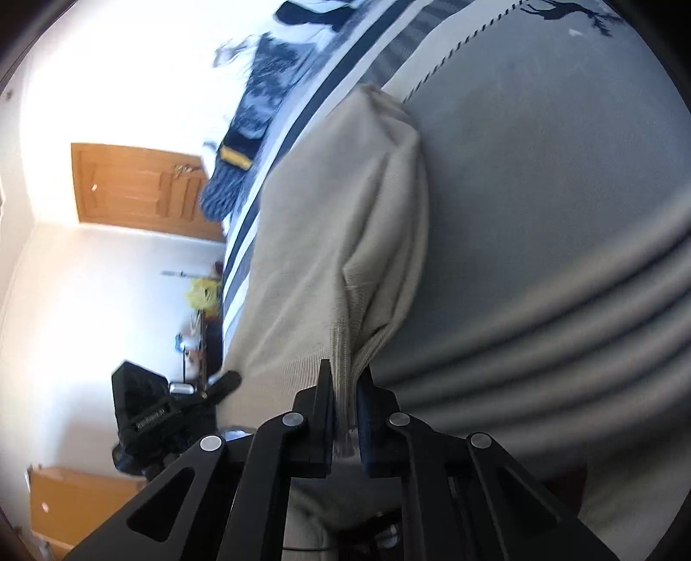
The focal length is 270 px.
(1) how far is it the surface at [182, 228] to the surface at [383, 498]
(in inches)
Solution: 113.2in
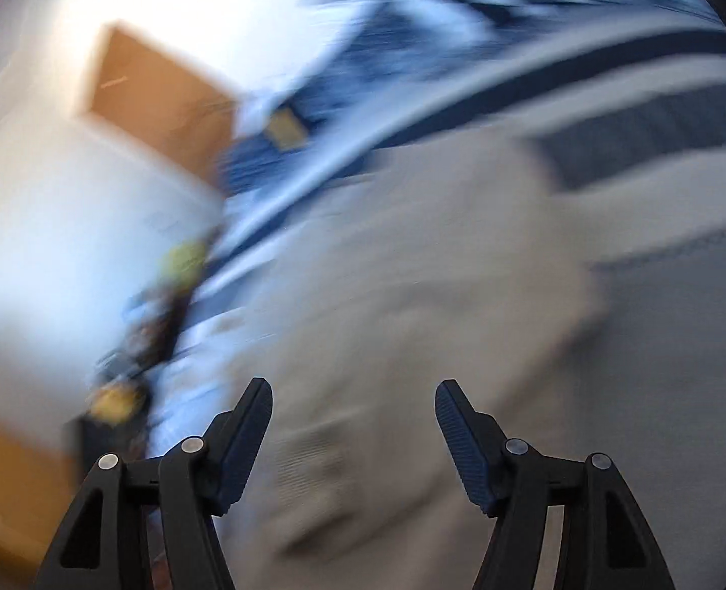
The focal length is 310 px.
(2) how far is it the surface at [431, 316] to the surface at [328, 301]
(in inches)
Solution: 5.3in
